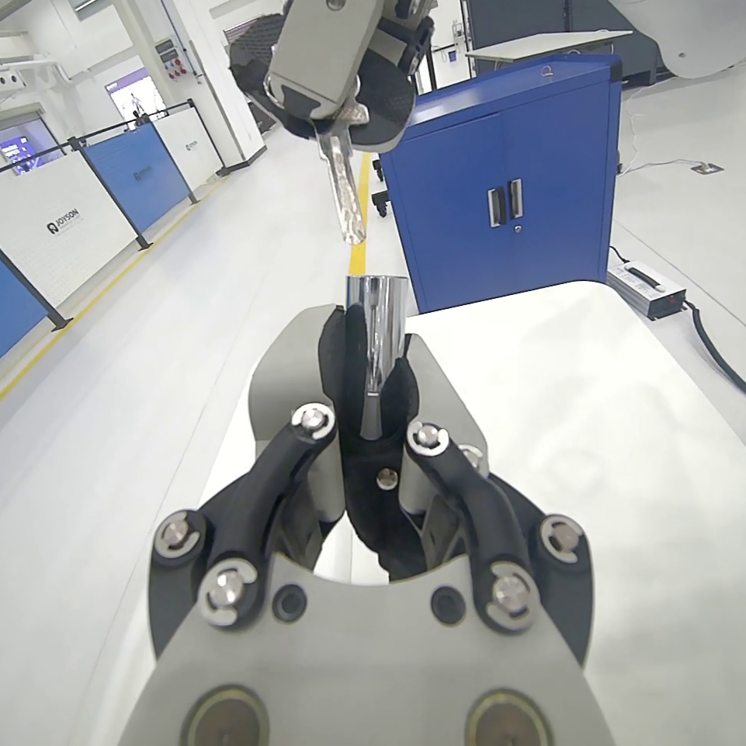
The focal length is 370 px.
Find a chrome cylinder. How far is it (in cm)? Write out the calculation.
Position in the image: (378, 300)
Edge pixels: (371, 439), (378, 275)
Apparent span = sqrt((378 - 371)^2 + (439 - 275)^2) = 164 px
True span: about 4.8 cm
Distance from the camera = focal length * true span / apparent span = 370 * 4.8 / 164 = 10.8 cm
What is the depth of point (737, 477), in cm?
31.1
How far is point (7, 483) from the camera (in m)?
1.593
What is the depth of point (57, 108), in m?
4.527
